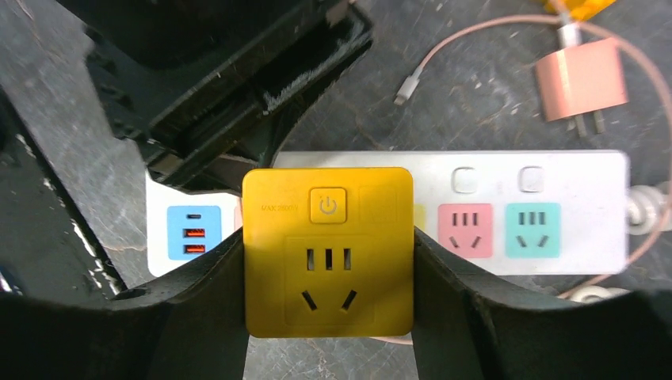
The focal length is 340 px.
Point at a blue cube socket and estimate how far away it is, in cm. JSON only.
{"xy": [194, 221], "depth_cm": 21.0}
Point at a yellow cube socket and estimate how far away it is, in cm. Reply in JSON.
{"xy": [327, 217], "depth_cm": 11.6}
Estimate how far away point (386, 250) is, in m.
0.12
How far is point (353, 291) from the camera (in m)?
0.12
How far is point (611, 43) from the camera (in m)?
0.21
